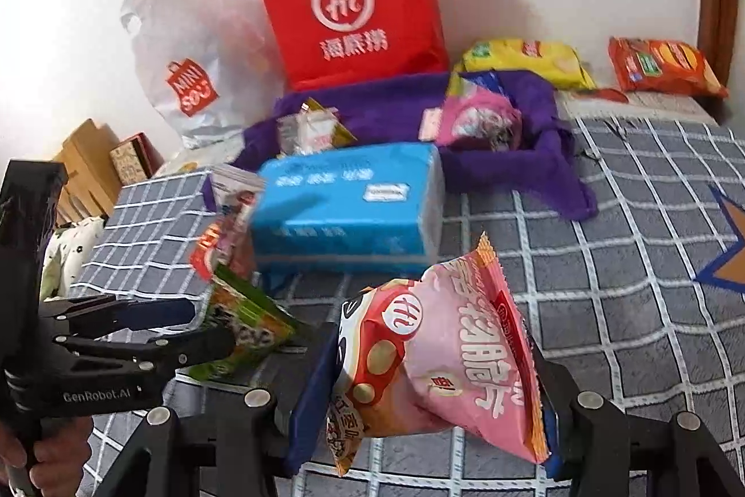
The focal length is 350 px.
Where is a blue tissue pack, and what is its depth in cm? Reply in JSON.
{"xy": [358, 207], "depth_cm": 21.6}
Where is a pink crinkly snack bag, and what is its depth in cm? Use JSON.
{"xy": [434, 353], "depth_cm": 9.1}
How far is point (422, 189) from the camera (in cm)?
21.7
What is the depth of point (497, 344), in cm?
8.9
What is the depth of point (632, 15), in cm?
41.0
